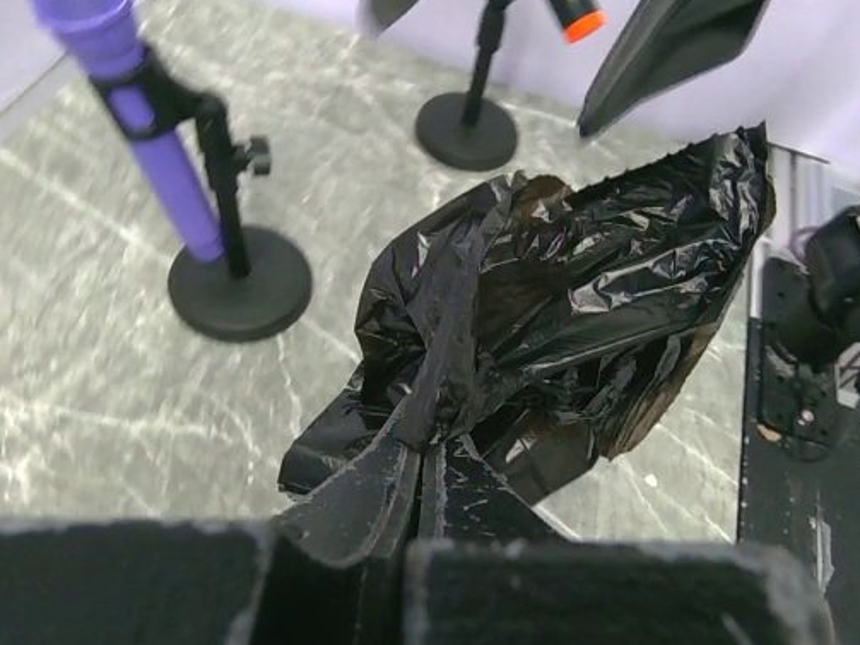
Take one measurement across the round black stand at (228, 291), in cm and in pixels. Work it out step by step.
Actual span: about 11.2 cm
Opposite edges: (177, 311), (307, 263)
Span in the image = sqrt((307 - 177)^2 + (311 - 263)^2) = 139 px
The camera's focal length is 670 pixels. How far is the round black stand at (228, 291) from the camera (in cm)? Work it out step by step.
Distance = focal length * actual span / span in the image = 670 * 11.2 / 139 = 54.0 cm
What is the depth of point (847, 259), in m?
0.512
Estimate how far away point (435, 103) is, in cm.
71.4
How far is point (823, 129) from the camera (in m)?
0.760
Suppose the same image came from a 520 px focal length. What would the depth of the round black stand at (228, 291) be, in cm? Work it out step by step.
Distance = focal length * actual span / span in the image = 520 * 11.2 / 139 = 41.9 cm
